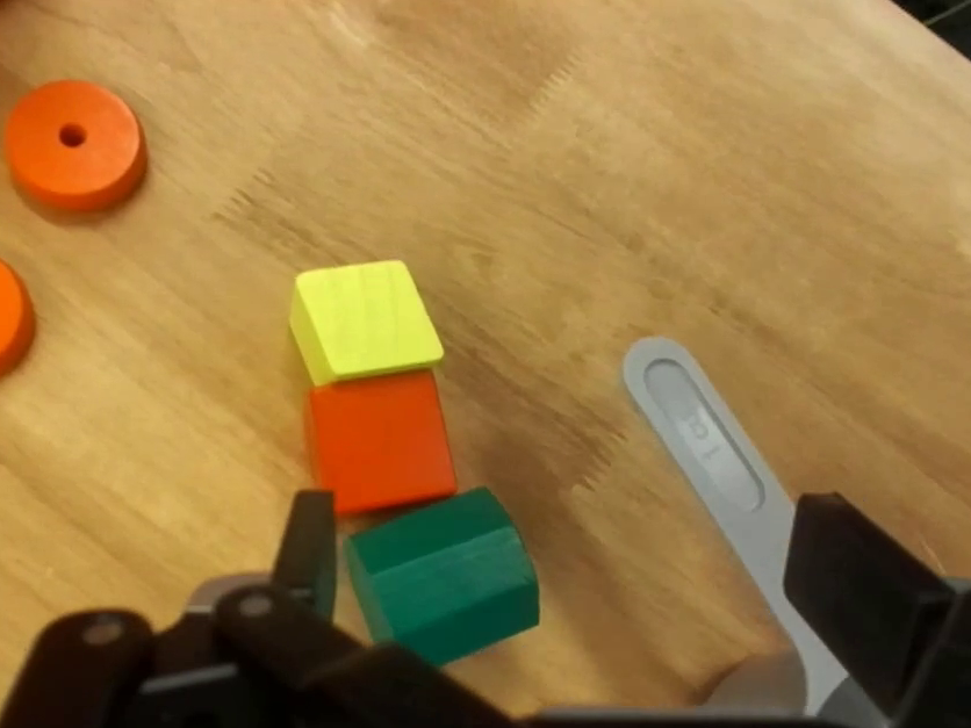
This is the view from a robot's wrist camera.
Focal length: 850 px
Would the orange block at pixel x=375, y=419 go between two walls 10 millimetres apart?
No
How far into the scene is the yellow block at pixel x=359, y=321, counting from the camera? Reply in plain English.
I'd estimate 212 millimetres.
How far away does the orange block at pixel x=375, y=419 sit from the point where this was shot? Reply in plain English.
212 millimetres, roughly.
